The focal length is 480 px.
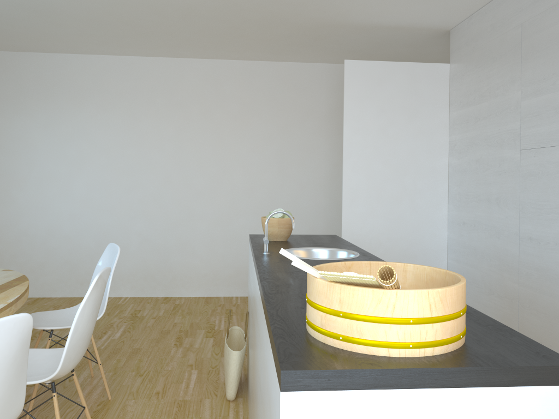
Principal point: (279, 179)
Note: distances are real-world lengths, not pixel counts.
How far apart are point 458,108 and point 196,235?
3.08 m

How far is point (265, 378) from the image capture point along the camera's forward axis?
134 cm

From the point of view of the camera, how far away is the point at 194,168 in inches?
216

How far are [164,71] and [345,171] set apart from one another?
2.51m

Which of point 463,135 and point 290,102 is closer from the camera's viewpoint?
point 463,135

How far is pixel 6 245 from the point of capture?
5.30 metres

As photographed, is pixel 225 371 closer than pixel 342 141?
Yes

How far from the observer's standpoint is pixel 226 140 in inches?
217

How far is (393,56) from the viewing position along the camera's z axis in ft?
17.3

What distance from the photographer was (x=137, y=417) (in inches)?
105

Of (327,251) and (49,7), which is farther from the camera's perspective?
(49,7)

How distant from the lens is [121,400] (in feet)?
9.40

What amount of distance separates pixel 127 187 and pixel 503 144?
386 centimetres

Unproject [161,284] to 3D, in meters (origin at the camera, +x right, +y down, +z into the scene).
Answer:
(-1.32, 1.19, 5.44)

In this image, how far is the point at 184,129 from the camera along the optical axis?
547 centimetres

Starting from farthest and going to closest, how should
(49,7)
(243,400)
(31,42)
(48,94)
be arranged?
(48,94), (31,42), (49,7), (243,400)

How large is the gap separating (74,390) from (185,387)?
67cm

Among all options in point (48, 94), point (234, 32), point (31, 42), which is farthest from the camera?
point (48, 94)

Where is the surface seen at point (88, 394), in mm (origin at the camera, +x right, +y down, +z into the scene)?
(-1160, 1309, 2939)

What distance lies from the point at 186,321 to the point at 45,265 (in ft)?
6.33

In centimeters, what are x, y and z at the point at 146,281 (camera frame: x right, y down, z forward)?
(-150, 115, 542)

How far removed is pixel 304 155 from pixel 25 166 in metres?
3.09

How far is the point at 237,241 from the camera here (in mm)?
5516
